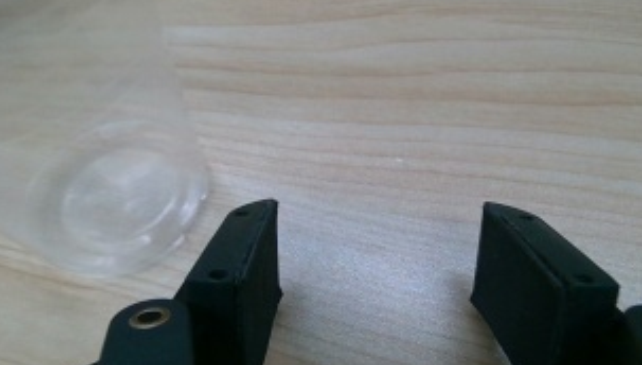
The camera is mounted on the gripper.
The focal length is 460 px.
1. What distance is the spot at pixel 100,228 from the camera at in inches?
Approx. 4.9 inches.
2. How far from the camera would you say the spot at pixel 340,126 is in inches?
Approx. 5.6 inches.
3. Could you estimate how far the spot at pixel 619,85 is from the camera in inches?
Approx. 5.7 inches.
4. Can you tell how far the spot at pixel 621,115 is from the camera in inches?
Approx. 5.4 inches.
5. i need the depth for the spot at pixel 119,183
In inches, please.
Approx. 5.2 inches.
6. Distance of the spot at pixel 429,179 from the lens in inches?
Approx. 5.1 inches.
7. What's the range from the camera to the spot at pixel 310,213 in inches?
Approx. 4.9 inches.
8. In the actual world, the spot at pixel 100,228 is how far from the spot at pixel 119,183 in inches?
Approx. 0.6 inches.
